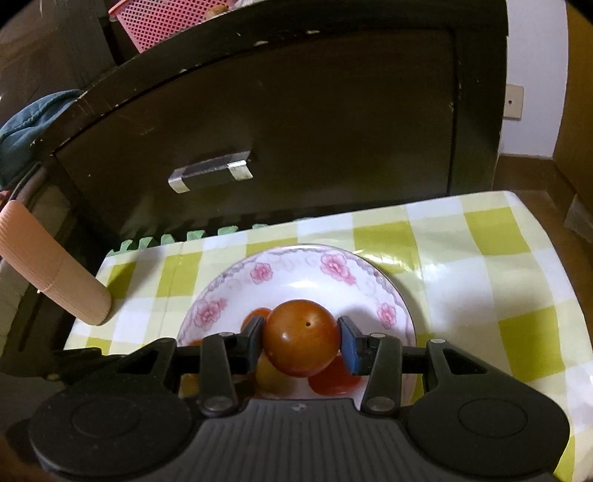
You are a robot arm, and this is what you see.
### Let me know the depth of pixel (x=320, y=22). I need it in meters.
The depth is 0.138 m.

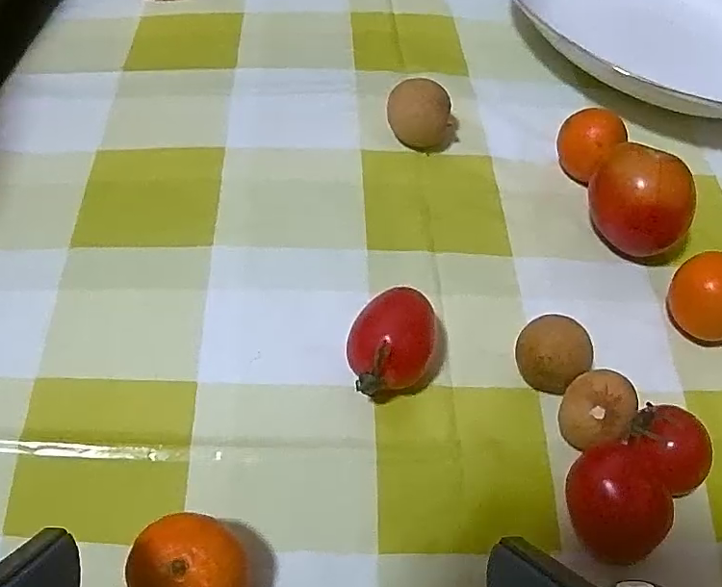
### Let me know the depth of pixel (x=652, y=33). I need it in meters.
The depth is 0.365 m.

